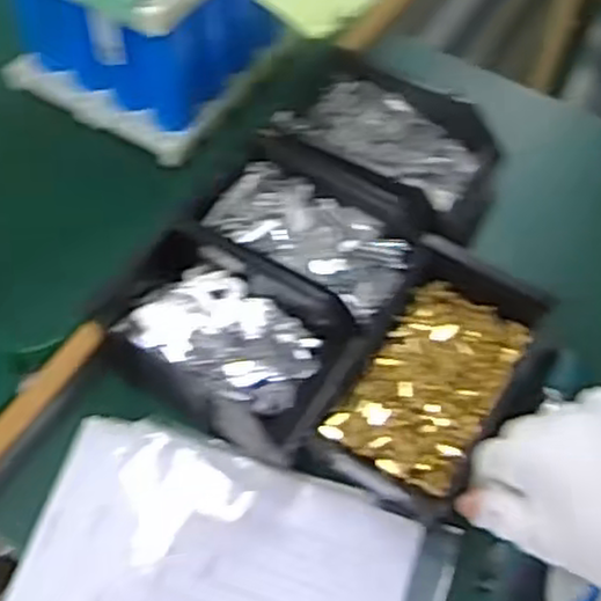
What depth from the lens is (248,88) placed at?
716mm

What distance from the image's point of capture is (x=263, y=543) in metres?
0.560

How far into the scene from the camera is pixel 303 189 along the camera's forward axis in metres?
0.657

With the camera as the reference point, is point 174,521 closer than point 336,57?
Yes

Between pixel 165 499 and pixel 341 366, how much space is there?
0.485ft

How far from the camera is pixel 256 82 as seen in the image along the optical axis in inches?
28.30

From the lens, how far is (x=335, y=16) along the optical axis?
2.228 feet

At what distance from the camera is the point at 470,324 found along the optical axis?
609 millimetres

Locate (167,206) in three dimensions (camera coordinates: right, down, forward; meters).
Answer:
(-0.105, -0.074, 0.651)

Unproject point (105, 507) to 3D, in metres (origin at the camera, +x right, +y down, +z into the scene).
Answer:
(-0.128, 0.136, 0.560)

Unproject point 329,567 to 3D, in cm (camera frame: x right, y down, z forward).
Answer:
(1.9, 17.3, 55.0)

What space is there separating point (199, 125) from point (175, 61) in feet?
0.256

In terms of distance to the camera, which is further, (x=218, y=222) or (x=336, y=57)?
(x=336, y=57)

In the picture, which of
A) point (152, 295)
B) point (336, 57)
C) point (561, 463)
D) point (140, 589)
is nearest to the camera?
point (561, 463)

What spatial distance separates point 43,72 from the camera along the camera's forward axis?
0.699 m

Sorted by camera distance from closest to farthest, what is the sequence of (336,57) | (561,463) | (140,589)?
1. (561,463)
2. (140,589)
3. (336,57)

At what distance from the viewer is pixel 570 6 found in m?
1.304

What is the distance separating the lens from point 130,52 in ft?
2.031

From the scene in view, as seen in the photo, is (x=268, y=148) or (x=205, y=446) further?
(x=268, y=148)

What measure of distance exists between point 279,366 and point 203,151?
199 mm

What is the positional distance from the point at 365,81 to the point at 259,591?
0.421 m

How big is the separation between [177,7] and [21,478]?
337 mm

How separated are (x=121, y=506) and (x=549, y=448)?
29.3cm
